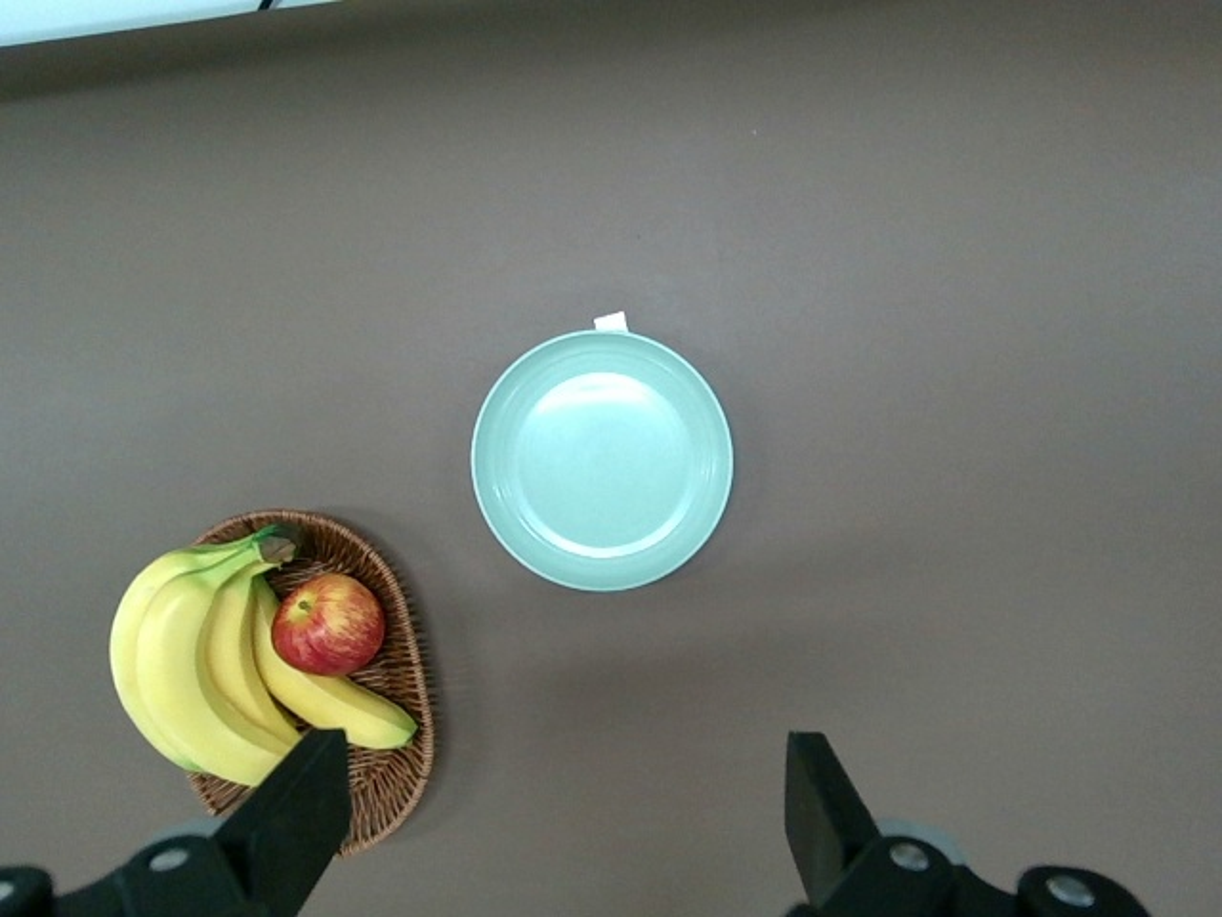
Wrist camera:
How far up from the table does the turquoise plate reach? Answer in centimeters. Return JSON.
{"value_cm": 2.1}

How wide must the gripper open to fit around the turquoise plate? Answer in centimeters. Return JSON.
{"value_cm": 19.7}

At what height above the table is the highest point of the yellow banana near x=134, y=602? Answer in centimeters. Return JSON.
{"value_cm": 10.8}

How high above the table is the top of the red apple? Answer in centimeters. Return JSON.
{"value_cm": 7.1}

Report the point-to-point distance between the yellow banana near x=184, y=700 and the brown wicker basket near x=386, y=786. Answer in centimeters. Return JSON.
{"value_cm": 17.3}

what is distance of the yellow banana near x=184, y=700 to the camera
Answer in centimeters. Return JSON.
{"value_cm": 49.8}

